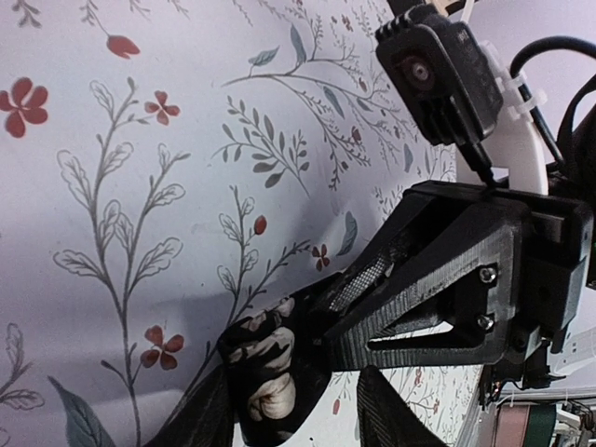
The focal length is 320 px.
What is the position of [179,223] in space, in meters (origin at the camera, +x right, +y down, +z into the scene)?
(-0.036, 0.001, 0.094)

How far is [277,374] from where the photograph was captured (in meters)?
0.087

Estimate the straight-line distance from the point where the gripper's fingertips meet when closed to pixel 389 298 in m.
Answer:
0.040

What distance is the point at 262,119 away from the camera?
0.426 ft

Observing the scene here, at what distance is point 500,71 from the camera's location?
94mm

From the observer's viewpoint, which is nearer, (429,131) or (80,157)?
(80,157)

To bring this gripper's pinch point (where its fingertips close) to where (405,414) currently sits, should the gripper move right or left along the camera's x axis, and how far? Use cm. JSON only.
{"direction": "right", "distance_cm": 2.6}

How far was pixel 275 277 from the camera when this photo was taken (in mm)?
121

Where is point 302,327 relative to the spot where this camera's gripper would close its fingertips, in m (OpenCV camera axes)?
(0.002, -0.014, 0.013)

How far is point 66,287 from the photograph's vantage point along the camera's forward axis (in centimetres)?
6.5

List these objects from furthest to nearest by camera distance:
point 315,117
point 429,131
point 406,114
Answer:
point 406,114, point 315,117, point 429,131

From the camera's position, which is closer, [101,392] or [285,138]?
[101,392]

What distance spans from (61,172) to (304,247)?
0.099 metres

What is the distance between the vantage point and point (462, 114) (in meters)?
0.098

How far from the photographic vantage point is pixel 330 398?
0.135 metres

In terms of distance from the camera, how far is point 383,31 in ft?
0.329

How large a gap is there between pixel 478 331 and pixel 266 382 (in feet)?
0.270

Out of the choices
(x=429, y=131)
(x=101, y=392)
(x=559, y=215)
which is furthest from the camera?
(x=429, y=131)

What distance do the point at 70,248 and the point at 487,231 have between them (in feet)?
0.409

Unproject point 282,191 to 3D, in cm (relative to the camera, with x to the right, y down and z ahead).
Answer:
(-0.5, -1.2, 13.2)

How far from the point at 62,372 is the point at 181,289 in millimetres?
44

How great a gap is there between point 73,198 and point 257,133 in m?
0.077

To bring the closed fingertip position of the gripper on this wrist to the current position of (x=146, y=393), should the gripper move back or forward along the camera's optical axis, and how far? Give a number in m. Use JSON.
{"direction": "back", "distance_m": 0.019}

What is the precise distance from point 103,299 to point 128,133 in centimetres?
4.9

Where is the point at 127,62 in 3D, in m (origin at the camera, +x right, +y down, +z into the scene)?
(-0.055, -0.051, 0.085)

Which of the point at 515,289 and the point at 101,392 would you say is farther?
the point at 515,289

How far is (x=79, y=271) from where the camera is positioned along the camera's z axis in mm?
69
